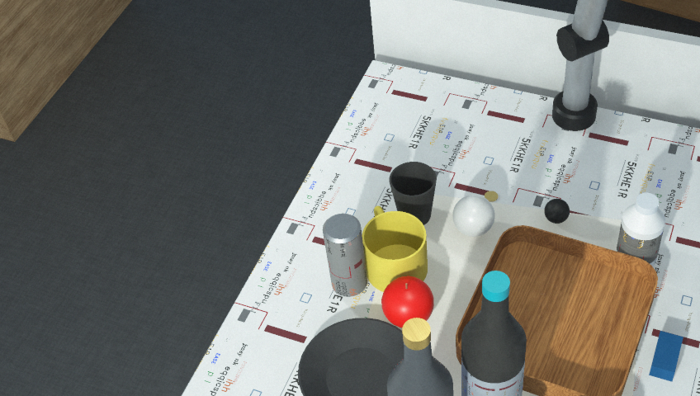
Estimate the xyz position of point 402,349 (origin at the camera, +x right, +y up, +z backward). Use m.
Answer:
(0.072, -0.208, -1.397)

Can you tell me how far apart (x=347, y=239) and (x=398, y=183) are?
0.19m

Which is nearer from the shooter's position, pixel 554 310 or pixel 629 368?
pixel 629 368

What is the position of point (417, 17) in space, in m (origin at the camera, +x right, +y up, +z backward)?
(0.115, 0.310, -1.744)

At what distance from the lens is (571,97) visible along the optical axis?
1621 mm

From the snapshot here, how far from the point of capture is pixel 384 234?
4.947ft

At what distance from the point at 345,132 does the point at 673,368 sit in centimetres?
65.9

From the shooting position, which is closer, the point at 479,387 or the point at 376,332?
the point at 479,387

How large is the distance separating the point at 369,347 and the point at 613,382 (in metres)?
0.33

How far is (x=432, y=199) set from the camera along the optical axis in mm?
1517

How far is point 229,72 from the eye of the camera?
2.83 metres

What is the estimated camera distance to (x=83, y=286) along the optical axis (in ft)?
7.81

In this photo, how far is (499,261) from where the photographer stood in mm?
1494

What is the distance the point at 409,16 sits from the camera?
1.75 metres

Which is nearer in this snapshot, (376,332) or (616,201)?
(376,332)

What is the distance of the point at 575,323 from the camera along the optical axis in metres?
1.41

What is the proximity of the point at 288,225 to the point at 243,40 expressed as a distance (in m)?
1.44
